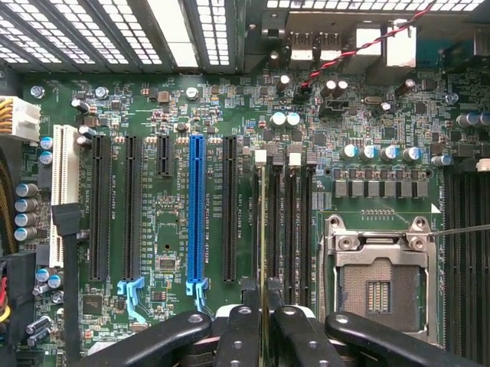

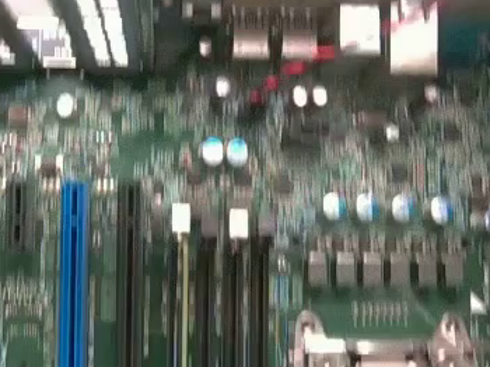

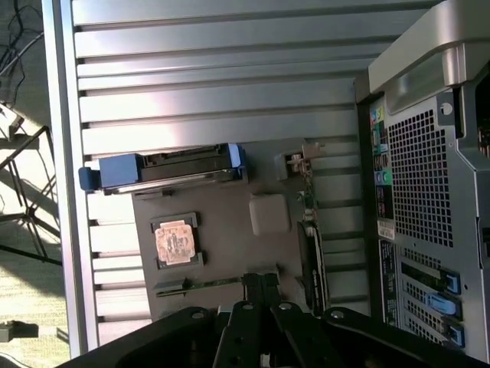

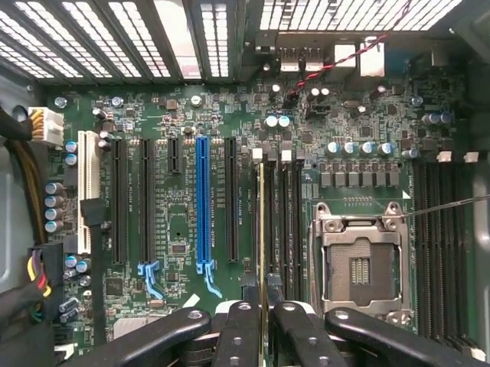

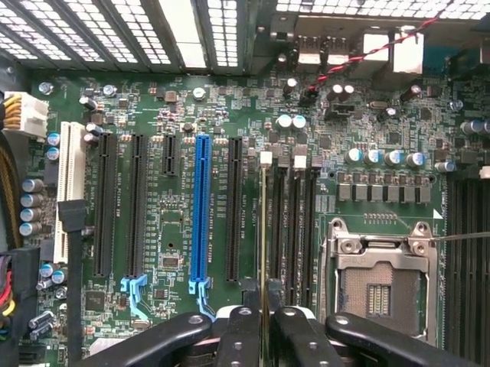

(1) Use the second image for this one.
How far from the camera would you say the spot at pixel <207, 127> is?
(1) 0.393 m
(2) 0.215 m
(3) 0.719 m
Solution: 2
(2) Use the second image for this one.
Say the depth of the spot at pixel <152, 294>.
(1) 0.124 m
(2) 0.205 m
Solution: 2
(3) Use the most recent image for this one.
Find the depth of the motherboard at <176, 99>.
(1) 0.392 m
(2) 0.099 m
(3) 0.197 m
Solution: 3
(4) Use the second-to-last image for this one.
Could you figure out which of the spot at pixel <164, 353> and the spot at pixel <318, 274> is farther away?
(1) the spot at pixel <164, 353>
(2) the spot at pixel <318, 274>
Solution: 2
